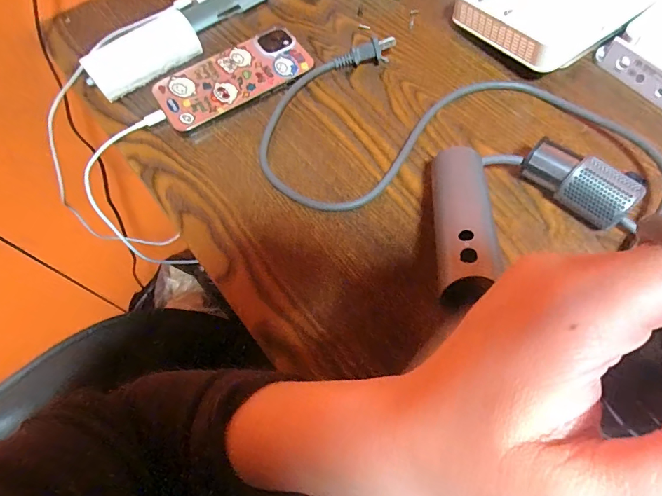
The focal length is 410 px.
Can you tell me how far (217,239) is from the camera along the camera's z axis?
315 millimetres

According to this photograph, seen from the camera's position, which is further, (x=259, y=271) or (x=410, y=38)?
(x=410, y=38)

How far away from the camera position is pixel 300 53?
381mm

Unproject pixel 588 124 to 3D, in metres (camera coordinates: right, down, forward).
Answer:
(0.215, -0.103, 0.341)

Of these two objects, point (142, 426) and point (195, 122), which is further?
point (195, 122)

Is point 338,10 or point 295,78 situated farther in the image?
point 338,10

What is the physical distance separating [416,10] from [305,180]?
22.5cm

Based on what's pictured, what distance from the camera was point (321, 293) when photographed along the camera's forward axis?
0.296 m

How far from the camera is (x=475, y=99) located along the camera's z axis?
365 millimetres

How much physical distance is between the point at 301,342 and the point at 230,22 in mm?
340

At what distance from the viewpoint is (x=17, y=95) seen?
532 millimetres

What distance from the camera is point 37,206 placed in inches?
26.67

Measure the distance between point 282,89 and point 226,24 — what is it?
0.117 meters

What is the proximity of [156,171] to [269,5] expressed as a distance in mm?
222

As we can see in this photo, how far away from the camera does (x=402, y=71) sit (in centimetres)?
38.1

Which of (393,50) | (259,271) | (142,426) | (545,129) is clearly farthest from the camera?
(393,50)

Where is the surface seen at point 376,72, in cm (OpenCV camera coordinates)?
(4.3, -16.4, 38.1)

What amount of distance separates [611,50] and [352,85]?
0.227 meters

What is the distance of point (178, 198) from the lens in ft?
1.083

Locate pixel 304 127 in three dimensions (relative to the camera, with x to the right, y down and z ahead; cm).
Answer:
(-2.3, -10.6, 35.9)

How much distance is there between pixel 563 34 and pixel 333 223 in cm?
26.6

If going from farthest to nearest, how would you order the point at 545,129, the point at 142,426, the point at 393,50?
the point at 393,50 → the point at 545,129 → the point at 142,426

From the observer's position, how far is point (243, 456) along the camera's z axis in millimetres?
168
